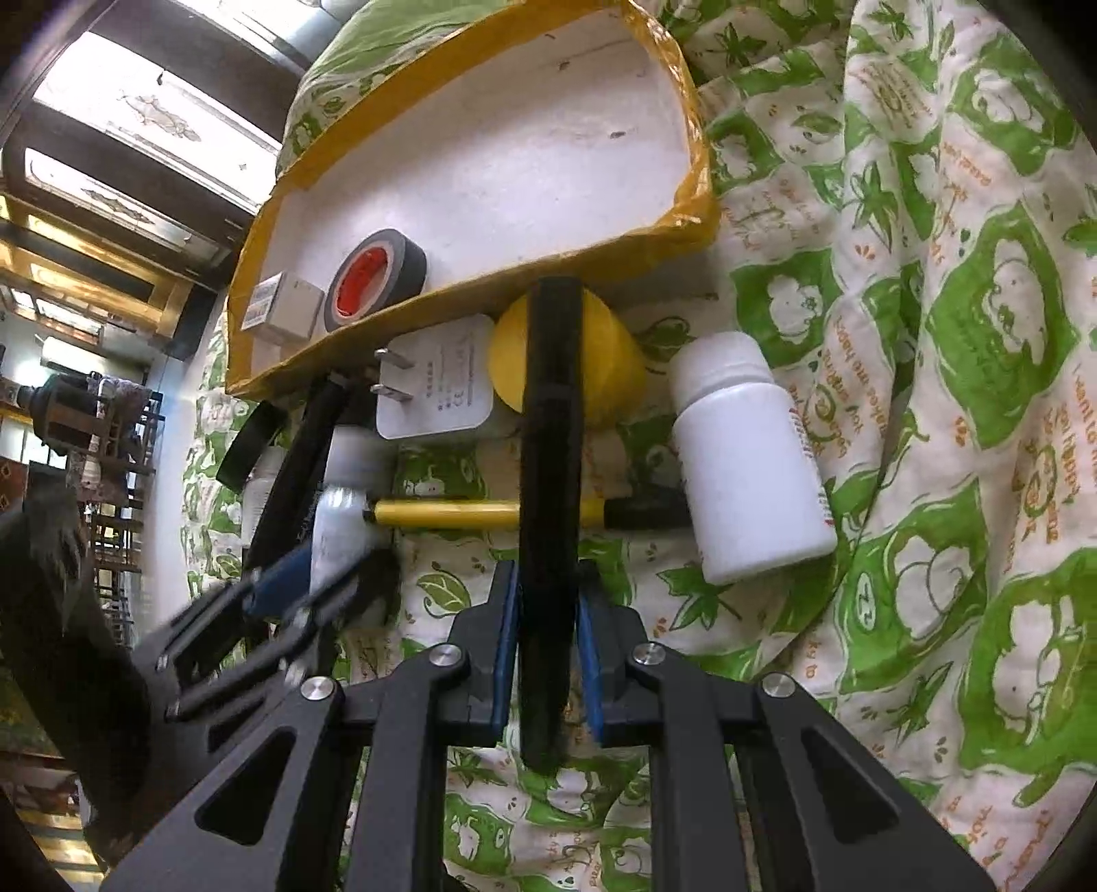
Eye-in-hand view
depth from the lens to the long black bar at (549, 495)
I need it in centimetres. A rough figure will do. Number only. 10
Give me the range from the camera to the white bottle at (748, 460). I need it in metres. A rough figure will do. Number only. 0.09
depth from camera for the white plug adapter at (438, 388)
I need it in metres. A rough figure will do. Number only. 0.14
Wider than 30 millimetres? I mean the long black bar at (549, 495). No
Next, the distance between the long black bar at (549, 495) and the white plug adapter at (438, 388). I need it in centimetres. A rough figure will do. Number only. 6
